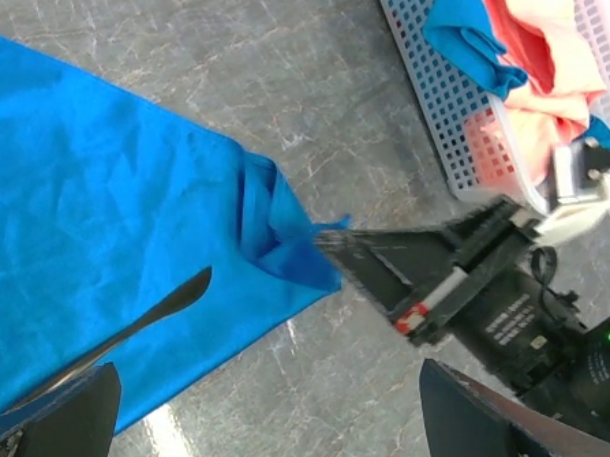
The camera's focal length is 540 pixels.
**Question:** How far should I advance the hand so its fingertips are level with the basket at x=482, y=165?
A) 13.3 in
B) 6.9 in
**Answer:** A

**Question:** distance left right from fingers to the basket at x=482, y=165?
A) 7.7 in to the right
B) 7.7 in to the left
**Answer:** A

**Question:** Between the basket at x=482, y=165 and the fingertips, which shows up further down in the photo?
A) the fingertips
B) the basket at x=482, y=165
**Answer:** A

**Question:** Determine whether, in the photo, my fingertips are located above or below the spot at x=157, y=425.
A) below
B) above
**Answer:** B

